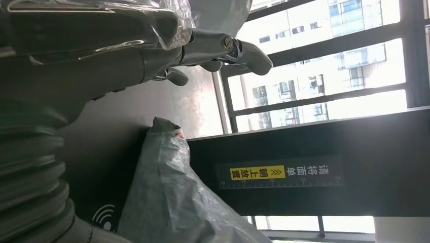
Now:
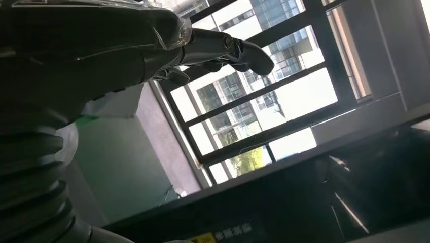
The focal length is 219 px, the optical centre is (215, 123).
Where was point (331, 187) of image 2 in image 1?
out of view
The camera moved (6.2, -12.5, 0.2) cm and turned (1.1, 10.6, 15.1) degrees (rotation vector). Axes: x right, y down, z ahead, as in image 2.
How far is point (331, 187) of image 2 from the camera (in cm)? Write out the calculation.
In image 1: out of view, so can't triangulate
Estimated depth: about 32.5 cm
